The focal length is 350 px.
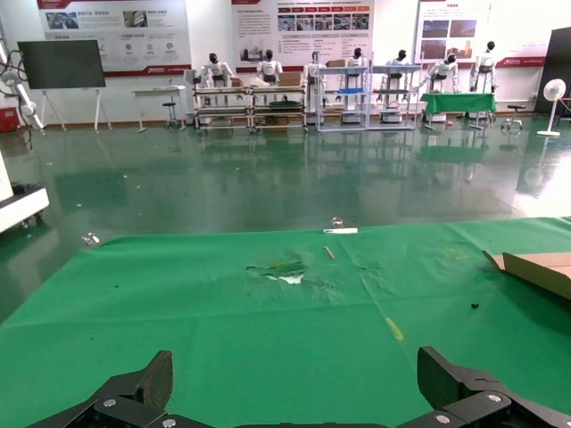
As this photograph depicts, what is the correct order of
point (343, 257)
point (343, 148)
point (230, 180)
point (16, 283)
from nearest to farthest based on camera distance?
point (343, 257), point (16, 283), point (230, 180), point (343, 148)

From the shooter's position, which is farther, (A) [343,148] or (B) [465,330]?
(A) [343,148]

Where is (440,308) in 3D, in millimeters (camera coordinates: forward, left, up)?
(484, -219, -133)

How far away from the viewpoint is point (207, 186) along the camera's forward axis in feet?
10.586

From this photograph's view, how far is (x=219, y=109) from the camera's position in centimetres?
527.0

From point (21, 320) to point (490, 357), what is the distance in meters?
0.605

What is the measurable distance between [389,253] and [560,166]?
4045 millimetres

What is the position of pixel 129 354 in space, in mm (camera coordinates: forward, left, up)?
(415, 183, -170)

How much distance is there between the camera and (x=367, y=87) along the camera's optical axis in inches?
197.01

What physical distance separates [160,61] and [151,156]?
198.2 centimetres

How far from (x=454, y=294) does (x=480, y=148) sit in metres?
4.501

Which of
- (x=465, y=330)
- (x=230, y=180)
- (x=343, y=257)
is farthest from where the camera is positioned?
(x=230, y=180)

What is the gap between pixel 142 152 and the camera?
4435mm

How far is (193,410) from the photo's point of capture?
1.132ft

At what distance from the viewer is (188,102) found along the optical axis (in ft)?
18.201

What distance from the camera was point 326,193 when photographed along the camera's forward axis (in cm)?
304.9

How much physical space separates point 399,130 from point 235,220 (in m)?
3.645

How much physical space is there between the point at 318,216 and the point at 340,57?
378.2cm

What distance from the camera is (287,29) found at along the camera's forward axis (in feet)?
17.353

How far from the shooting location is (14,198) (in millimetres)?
2279

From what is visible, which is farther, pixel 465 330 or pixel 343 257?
pixel 343 257

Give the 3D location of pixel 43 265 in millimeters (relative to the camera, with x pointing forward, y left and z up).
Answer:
(1941, 1344, -297)

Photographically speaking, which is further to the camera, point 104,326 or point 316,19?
point 316,19
